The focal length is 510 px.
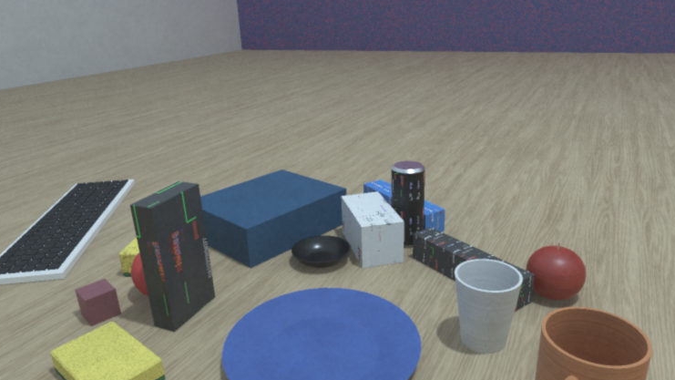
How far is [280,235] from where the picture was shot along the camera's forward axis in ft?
2.67

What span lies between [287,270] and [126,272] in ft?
0.81

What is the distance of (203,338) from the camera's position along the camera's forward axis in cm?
62.3

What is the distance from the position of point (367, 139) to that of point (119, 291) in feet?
2.90

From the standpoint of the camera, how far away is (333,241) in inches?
32.46

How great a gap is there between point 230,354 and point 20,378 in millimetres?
238

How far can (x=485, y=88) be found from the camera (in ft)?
7.09

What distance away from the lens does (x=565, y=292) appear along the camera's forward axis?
2.101 feet

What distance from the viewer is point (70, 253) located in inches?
32.47

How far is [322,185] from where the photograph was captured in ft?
3.03

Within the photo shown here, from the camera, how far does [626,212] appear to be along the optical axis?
92.1cm

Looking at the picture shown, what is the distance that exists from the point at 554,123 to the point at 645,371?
4.186ft

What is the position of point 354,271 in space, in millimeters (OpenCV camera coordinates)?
(26, 122, 763)

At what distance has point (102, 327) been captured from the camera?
605 mm

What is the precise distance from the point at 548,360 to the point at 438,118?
4.356 feet

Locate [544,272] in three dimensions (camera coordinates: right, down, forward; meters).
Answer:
(0.263, 0.106, 0.645)

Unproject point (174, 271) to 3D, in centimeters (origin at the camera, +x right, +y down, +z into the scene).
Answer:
(-20.2, 10.0, 62.4)

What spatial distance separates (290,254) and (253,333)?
0.729ft
